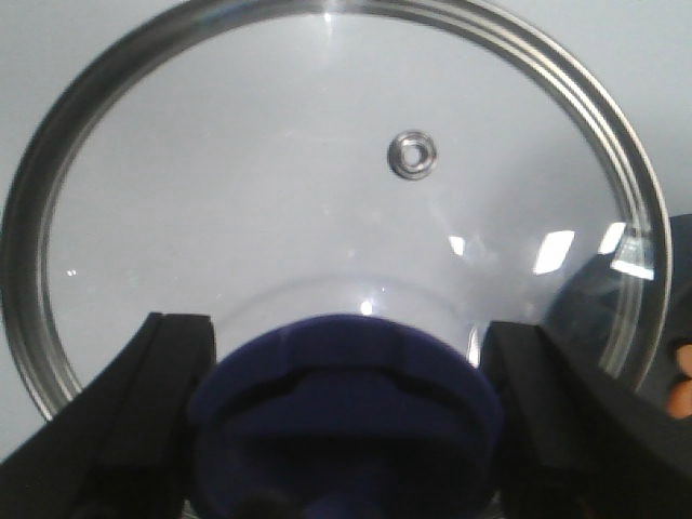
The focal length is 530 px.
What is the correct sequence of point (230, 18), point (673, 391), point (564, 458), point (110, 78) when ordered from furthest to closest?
1. point (673, 391)
2. point (230, 18)
3. point (110, 78)
4. point (564, 458)

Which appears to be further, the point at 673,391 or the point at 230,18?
the point at 673,391

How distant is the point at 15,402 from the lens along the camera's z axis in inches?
10.91

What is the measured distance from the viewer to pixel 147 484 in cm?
7.3

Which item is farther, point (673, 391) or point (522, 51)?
point (673, 391)

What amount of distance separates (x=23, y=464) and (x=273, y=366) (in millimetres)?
36

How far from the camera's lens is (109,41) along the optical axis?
0.26 meters

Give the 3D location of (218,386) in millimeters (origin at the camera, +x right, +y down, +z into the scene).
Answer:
(-21, 24, 86)

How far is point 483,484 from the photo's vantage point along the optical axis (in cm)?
9.2

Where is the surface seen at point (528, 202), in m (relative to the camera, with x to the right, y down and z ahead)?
(0.096, -0.017, 0.283)

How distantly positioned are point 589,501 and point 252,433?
0.05 metres

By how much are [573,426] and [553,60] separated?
0.625 feet

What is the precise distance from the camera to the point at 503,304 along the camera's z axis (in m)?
0.29

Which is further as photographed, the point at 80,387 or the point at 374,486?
the point at 80,387

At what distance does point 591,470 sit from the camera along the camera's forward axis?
75 millimetres

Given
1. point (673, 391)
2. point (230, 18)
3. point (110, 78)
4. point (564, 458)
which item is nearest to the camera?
point (564, 458)

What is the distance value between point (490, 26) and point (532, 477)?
205 mm

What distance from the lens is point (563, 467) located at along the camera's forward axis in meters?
0.08

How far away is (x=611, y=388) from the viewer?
0.08 meters

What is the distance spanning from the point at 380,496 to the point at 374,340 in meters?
0.03

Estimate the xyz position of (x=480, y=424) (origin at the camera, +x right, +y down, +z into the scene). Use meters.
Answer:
(0.023, 0.032, 0.090)

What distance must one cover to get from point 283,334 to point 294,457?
0.02m

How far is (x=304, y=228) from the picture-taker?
277 mm
